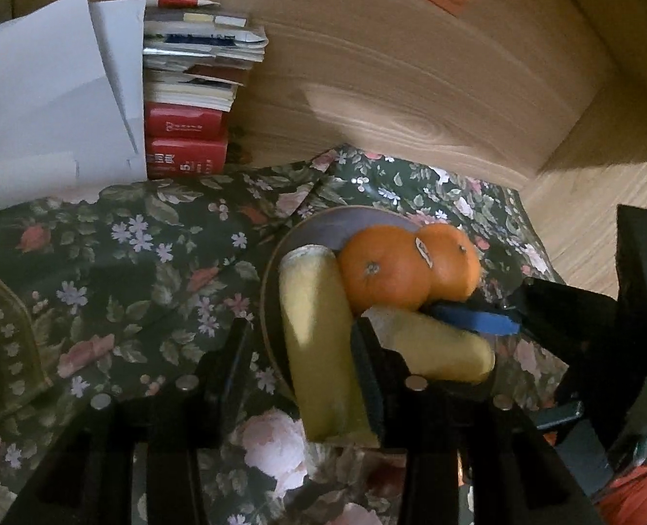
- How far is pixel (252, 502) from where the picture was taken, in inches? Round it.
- 4 inches.
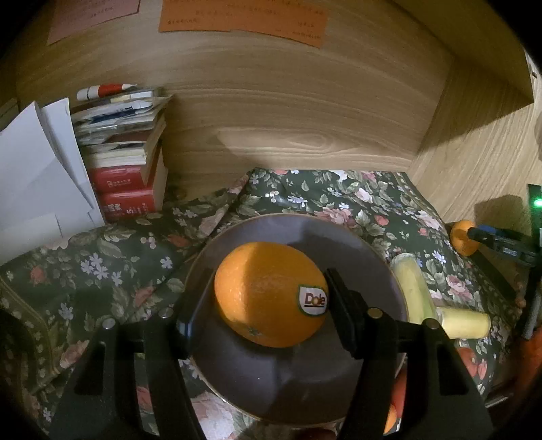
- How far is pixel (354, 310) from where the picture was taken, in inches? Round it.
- 3 inches.
